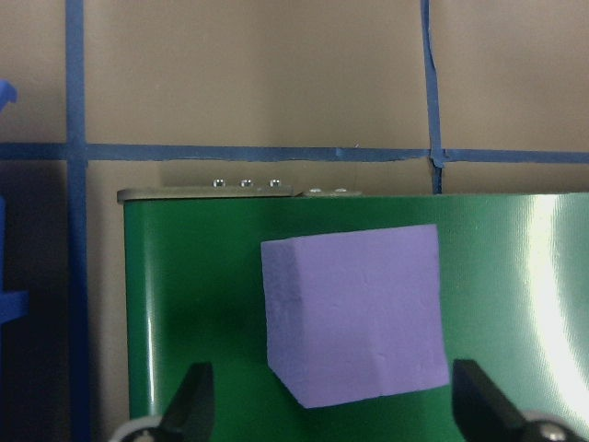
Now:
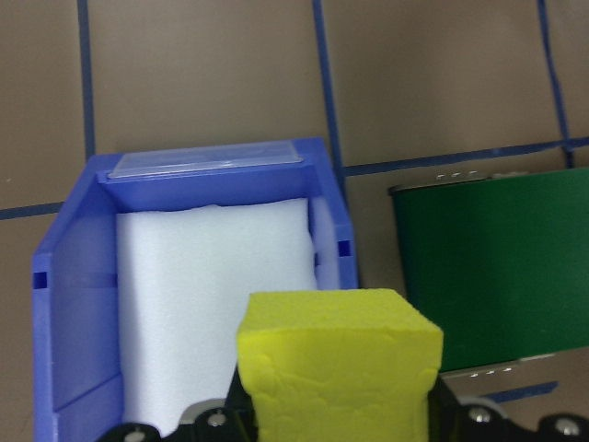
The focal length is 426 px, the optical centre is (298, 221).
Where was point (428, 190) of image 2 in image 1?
[184, 202]
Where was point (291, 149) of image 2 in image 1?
out of view
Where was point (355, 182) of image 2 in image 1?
[105, 170]
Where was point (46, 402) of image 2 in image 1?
out of view
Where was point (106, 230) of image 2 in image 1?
out of view
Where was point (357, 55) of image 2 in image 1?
out of view
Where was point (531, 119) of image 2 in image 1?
[393, 113]
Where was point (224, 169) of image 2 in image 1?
out of view
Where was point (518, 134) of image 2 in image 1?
[372, 133]
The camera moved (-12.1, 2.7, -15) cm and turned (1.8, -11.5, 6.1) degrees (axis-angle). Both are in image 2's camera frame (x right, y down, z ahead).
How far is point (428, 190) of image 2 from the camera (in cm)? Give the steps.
In image 1: (184, 202)
Lens distortion: small
Corrected for the turn = (184, 202) rotated by (-1.8, 11.5, -6.1) degrees = (271, 223)
Disparity in x = 271 - 428 = -157 px
Pixels from centre = 271 - 298 = -27 px
Depth = (focal length * move right - pixels from centre * move ahead) / disparity = (426 * (-12.1) - (-27) * (-15)) / (-157) = (-5154.6 - 405) / (-157) = -5559.6 / (-157) = 35.4 cm
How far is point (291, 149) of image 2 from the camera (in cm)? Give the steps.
In image 1: out of view, so can't triangulate
Estimated depth ~ 36.2 cm
